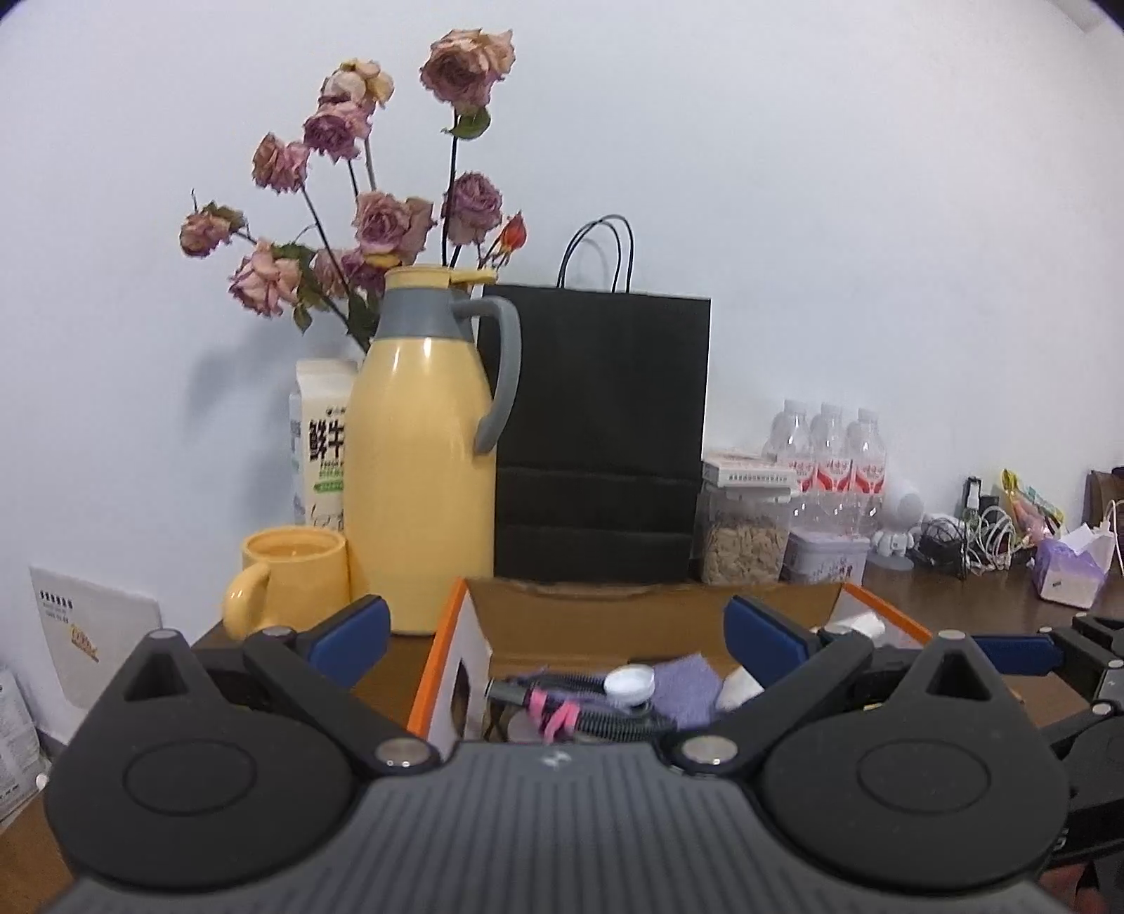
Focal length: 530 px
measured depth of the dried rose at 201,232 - 0.43 meters
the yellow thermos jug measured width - 0.13 meters
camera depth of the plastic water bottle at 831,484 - 0.64 meters
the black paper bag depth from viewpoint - 0.56 meters
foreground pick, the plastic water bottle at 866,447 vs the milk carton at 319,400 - the milk carton
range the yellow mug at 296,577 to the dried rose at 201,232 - 0.39 meters
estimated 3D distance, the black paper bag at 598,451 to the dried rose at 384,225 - 0.32 meters
